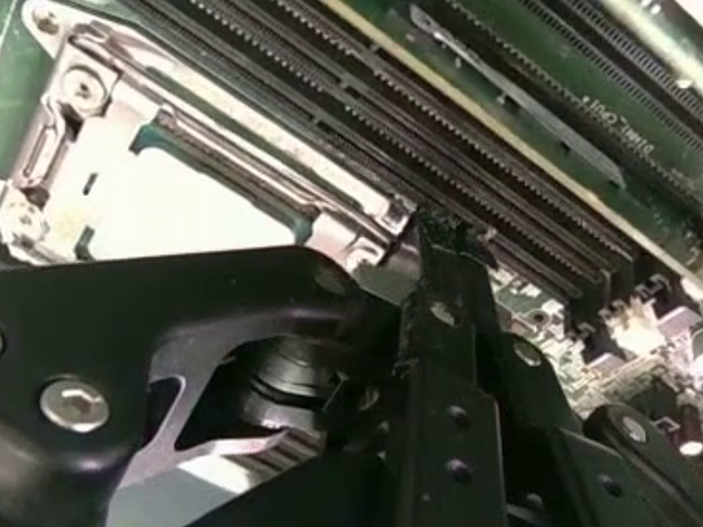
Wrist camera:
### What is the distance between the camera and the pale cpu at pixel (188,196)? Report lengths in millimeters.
168 mm

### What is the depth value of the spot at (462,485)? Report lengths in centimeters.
7.8 cm

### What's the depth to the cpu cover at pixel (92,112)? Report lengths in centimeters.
16.2 cm

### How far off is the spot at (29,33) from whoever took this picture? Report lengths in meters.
0.158 m

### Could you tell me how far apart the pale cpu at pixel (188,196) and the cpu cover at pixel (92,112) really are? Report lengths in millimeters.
26 mm

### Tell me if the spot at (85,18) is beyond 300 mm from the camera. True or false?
false

